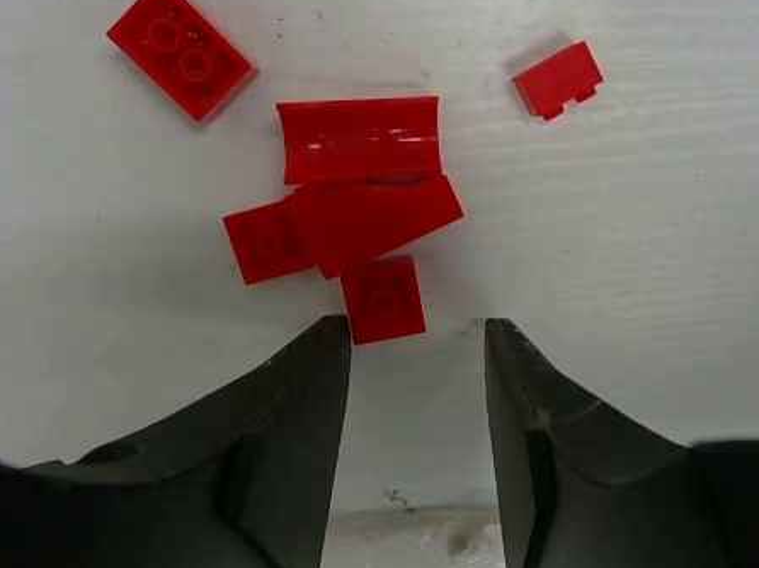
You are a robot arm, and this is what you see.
(1) Looking at the picture, is the tiny red brick seen at (268,249) to the right or to the left of the fingertips?
Solution: Left
(2) The small red lego seen at (382,291) stays where it is. Does the tiny red brick seen at (268,249) need to be moved left or right to reach it?
Solution: Right
